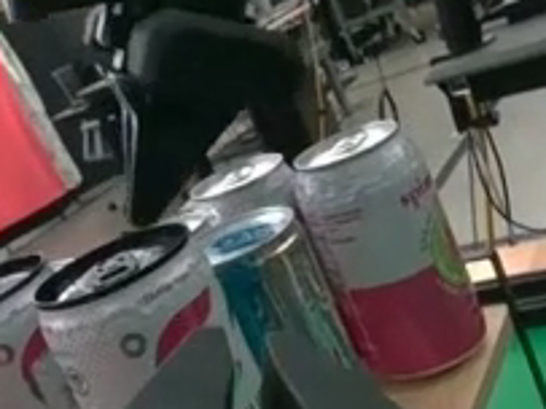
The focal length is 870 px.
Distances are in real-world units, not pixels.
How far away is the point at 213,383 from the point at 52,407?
0.742 feet

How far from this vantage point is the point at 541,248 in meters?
0.888

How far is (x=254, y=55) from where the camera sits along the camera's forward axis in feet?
1.078

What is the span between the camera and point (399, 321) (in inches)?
17.16

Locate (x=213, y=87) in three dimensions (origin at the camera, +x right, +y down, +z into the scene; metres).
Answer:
(-0.023, -0.044, 0.326)

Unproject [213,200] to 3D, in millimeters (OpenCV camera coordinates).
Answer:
(-29, -2, 407)

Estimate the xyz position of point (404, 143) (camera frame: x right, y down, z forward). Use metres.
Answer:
(0.062, -0.029, 0.433)

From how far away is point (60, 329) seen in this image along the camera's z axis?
25.2 centimetres

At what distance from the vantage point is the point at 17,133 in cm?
531.4

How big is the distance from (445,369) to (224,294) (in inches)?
7.35

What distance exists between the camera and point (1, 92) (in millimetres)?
5275

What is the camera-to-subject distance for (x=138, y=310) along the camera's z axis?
0.809 feet

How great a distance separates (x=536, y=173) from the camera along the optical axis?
3394mm

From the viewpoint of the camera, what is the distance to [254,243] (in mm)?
306
